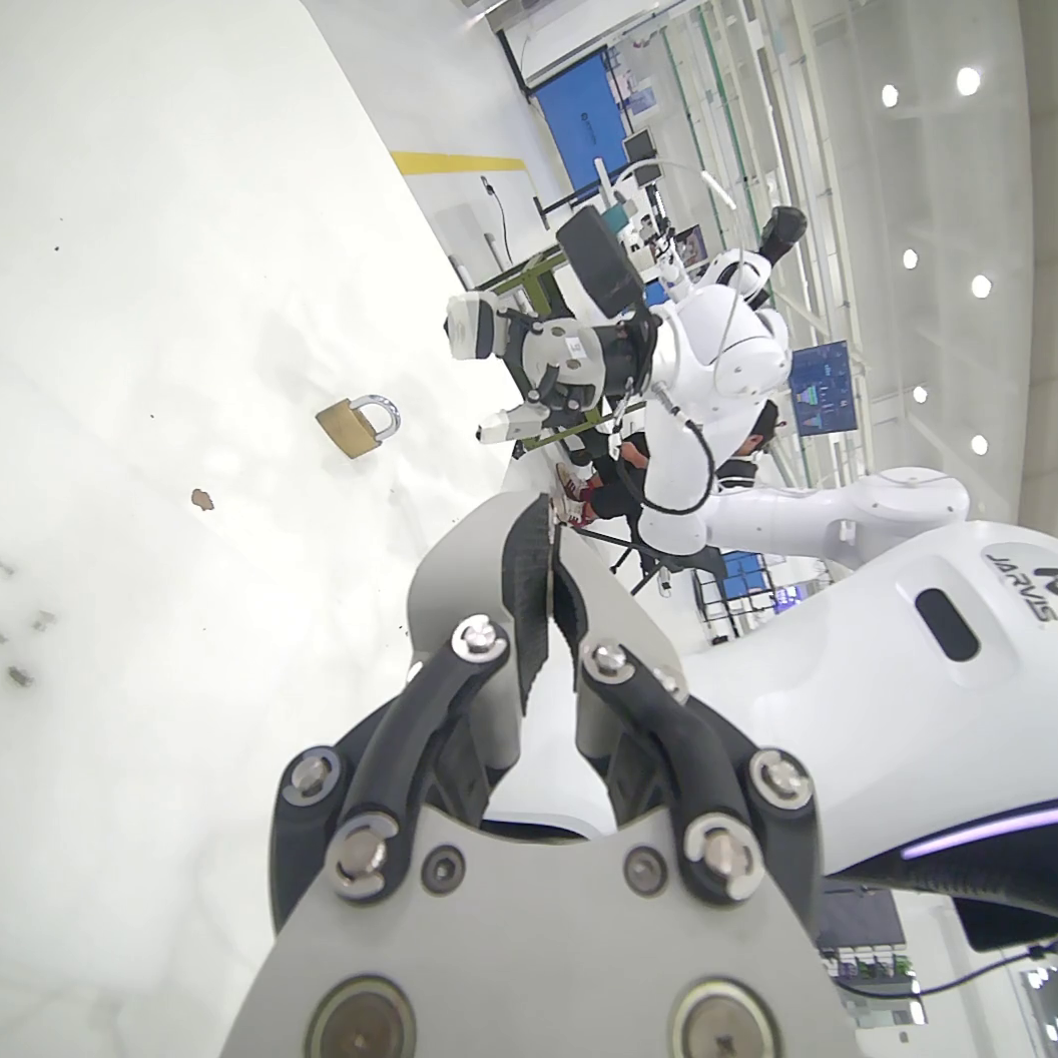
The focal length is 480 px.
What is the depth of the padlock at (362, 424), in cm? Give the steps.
Physical span ≈ 4.1 cm
Endpoints: (350, 401), (375, 448)
Apparent span = √((375 - 350)² + (448 - 401)²) = 53 px
Distance = focal length · physical span / apparent span = 480 · 4.1 / 53 = 37.1 cm
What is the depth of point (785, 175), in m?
4.643
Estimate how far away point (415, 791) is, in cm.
6.8
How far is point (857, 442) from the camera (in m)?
5.552
